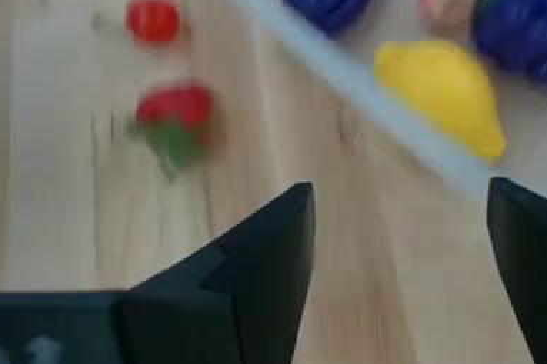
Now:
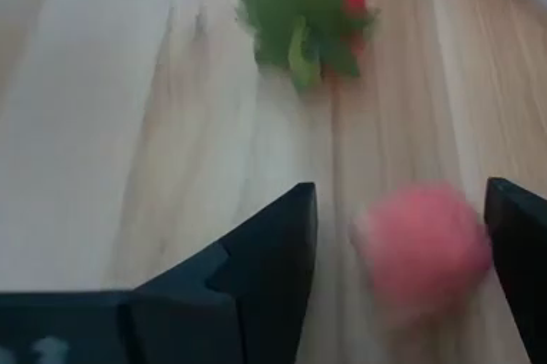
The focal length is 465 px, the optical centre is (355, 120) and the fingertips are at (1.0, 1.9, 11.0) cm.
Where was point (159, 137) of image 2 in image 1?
[105, 213]
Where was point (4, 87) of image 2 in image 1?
[4, 191]
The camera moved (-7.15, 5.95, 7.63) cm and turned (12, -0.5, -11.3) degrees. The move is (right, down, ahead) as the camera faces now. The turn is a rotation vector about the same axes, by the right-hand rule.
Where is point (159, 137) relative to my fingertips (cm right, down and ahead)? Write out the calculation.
Same point in image 1: (105, 213)
Lens distortion: small
With the camera's turn undone = (105, 213) rotated by (-12, 0.5, 11.3) degrees = (73, 264)
Parallax in y = 264 - 137 = 127 px
Pixels from centre = 264 - 120 = 144 px
Depth = (focal length × move down - pixels from centre × move ahead) / parallax = (465 × 5.95 - 144 × 7.63) / 127 = (2766.75 - 1098.72) / 127 = 1668.03 / 127 = 13.1 cm
Right of the camera = (x - centre x) × depth / focal length = (159 - 355) × 13.1 / 465 = -5.5 cm
Down from the camera = (y - centre y) × depth / focal length = (137 - 120) × 13.1 / 465 = 0.5 cm
From the fingertips = (right, down, depth) - fingertips = (-5.5, 0.5, 13.1) - (1.0, 1.9, 11.0) = (-6.5, -1.4, 2.1) cm
Between the fingers? no
